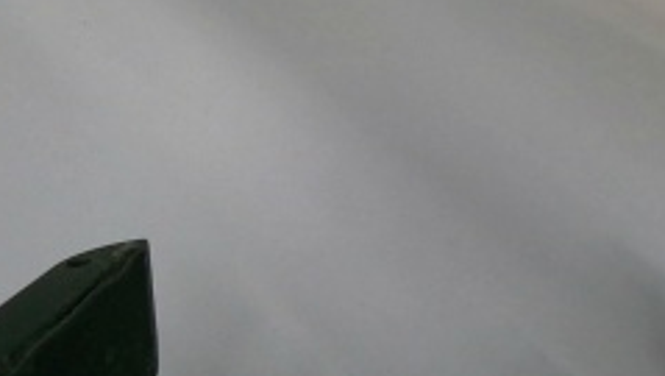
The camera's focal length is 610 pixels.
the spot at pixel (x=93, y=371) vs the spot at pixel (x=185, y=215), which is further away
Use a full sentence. Between the spot at pixel (x=93, y=371) and the spot at pixel (x=185, y=215), the one lying at greater depth is the spot at pixel (x=185, y=215).
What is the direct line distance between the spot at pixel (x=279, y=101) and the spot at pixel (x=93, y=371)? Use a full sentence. The straight-line distance between the spot at pixel (x=279, y=101) and the spot at pixel (x=93, y=371) is 10.6 cm.
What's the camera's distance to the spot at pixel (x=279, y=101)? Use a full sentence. As far as I can tell, the spot at pixel (x=279, y=101) is 16.7 cm from the camera.
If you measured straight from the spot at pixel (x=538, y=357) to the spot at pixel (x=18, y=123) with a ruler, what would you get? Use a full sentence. distance from the spot at pixel (x=538, y=357) to the spot at pixel (x=18, y=123) is roughly 14.4 cm
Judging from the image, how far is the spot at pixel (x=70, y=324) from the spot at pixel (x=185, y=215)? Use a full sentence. The distance of the spot at pixel (x=70, y=324) from the spot at pixel (x=185, y=215) is about 7.8 cm.
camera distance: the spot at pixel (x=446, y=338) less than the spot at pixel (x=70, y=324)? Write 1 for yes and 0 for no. 0
